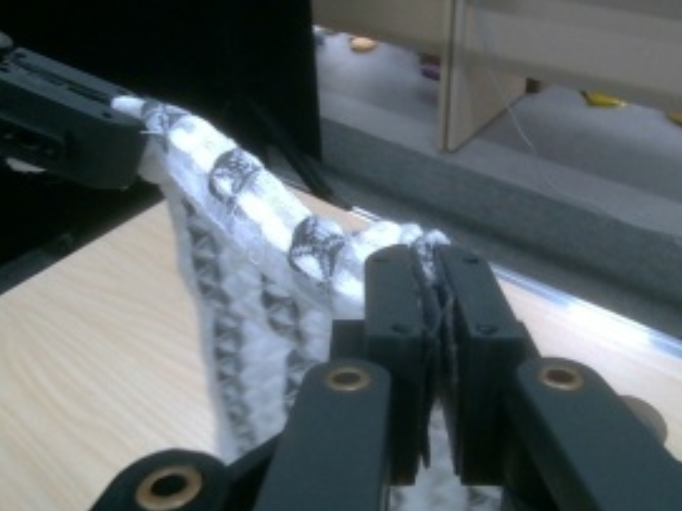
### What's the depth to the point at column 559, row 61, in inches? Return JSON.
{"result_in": 58.5}

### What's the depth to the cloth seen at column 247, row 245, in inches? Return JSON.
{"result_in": 6.4}

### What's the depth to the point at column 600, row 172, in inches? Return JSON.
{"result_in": 67.6}

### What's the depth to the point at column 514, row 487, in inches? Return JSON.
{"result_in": 3.0}

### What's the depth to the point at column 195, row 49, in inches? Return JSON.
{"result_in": 56.2}

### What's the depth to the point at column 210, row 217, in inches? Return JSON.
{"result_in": 6.5}

